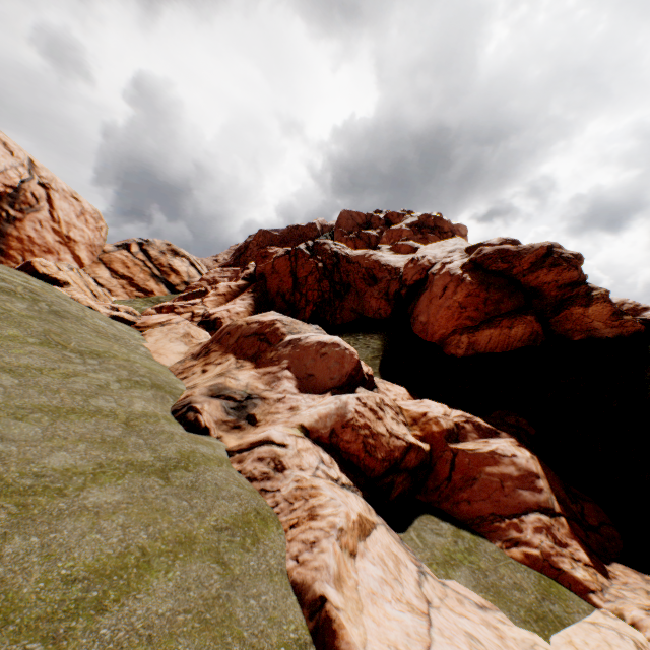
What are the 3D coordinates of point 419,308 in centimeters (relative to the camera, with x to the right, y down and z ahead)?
(941, -166, 3222)

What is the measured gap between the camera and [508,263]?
2638 centimetres

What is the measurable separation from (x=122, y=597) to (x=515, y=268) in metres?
29.4

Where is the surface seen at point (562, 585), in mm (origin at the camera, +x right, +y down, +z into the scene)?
(8853, 9725, 12133)

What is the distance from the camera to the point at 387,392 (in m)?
21.5

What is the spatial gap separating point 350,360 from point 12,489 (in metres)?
13.1

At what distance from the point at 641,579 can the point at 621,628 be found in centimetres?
379

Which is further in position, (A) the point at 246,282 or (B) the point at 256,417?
(A) the point at 246,282

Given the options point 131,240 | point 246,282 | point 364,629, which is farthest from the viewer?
point 131,240

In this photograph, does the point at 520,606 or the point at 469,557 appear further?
the point at 469,557

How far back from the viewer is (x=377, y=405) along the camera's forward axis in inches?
614

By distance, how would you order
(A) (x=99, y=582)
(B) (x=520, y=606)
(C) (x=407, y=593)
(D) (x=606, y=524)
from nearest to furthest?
(A) (x=99, y=582) < (C) (x=407, y=593) < (B) (x=520, y=606) < (D) (x=606, y=524)

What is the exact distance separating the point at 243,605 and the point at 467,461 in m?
12.8

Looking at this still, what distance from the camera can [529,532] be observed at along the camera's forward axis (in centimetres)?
1352

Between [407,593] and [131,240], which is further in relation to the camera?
[131,240]

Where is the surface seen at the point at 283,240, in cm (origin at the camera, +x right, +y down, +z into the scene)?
(-998, -2058, 7888)

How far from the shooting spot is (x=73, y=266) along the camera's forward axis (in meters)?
36.7

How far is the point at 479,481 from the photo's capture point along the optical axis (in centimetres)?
1526

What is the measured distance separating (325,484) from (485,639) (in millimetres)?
5507

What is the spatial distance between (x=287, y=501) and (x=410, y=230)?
60.0 meters

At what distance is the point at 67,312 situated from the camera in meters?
19.7

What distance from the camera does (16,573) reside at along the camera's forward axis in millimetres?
5680

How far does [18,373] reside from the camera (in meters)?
11.3
